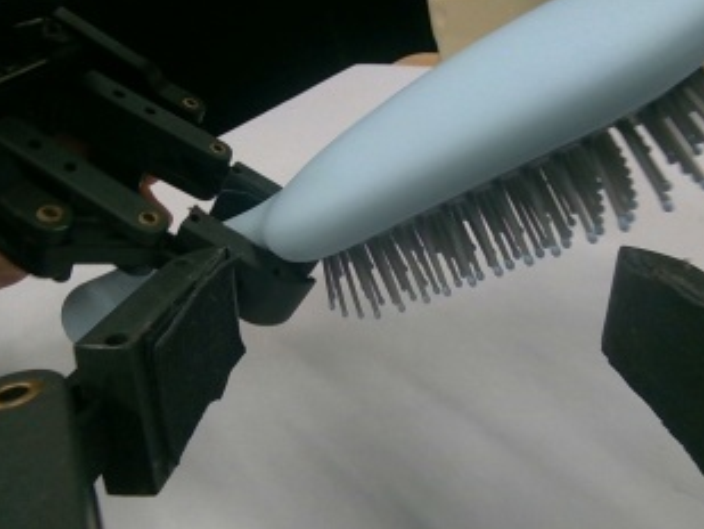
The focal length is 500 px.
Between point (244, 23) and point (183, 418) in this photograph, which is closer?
point (183, 418)

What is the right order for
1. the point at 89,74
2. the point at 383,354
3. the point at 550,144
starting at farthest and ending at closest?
the point at 383,354 → the point at 89,74 → the point at 550,144

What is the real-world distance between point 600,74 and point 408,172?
1.51 inches

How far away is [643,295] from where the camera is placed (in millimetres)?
83

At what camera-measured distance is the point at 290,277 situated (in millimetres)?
140

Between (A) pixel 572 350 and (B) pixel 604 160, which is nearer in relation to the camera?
(B) pixel 604 160

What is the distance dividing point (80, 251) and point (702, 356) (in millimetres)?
132

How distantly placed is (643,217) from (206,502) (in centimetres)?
24.0

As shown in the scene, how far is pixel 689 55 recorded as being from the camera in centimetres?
7.7

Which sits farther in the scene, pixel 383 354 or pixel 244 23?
pixel 244 23

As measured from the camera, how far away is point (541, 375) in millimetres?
189

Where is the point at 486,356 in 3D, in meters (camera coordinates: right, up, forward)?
(0.057, -0.039, 0.204)

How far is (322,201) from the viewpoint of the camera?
11.2 centimetres

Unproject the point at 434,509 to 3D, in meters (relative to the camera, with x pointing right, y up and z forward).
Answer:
(0.027, -0.080, 0.160)

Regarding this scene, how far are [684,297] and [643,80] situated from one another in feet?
0.12

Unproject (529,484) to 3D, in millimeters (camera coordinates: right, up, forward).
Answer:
(58, -72, 158)

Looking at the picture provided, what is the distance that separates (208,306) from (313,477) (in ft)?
0.40

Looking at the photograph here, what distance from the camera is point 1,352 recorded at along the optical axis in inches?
12.32

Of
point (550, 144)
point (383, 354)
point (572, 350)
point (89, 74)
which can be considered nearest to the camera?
point (550, 144)

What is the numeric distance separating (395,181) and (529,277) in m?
0.15

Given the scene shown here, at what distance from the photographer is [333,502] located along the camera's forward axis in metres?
0.17

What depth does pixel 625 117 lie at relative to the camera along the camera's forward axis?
0.09 m

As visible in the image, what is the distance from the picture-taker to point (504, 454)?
16.8 centimetres
